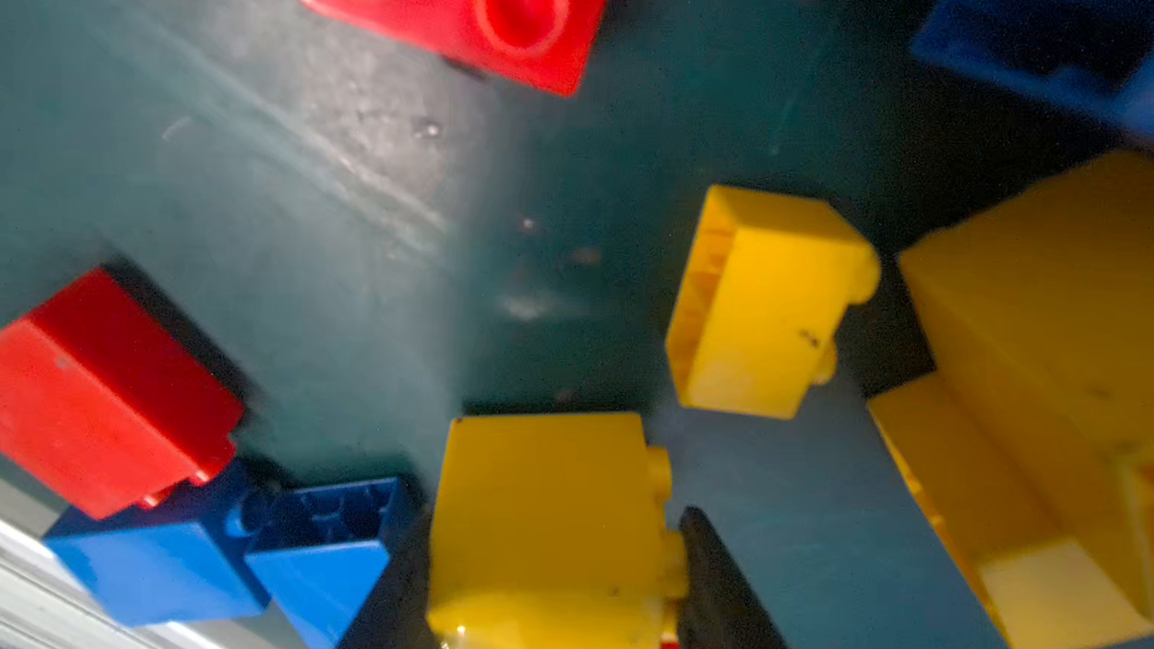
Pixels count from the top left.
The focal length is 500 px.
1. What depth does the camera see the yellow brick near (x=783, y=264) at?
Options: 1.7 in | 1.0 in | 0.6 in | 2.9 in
2.9 in
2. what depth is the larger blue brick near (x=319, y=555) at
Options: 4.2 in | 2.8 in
4.2 in
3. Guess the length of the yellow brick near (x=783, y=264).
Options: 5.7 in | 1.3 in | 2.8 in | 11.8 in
1.3 in
